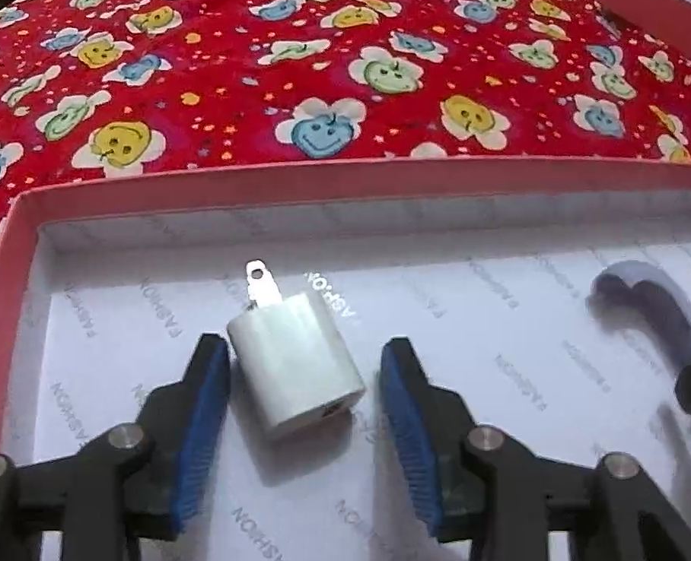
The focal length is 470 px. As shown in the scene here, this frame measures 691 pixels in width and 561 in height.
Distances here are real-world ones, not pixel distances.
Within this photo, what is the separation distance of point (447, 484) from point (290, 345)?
0.051 meters

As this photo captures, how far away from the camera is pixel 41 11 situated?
282 mm

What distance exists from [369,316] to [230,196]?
5.5cm

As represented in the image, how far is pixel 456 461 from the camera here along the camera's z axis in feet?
0.264

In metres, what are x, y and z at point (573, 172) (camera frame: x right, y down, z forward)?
(0.079, -0.035, 0.143)

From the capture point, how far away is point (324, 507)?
0.374 ft

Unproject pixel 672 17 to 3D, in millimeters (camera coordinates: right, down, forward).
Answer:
(304, -222, 292)

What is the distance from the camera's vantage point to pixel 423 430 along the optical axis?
0.088 metres

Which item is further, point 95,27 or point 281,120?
point 95,27

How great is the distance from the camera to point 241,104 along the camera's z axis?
0.641 ft

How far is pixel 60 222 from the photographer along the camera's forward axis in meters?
0.123

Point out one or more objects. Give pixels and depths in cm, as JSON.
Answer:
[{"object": "tray", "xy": [14, 242], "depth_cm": 10.9}]

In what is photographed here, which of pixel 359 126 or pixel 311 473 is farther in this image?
pixel 359 126

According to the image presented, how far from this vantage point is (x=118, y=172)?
165mm

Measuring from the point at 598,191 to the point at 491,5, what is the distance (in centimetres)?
24.4

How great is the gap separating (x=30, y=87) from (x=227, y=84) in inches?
4.85

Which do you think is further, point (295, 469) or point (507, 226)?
point (507, 226)

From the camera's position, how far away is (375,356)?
0.136 m
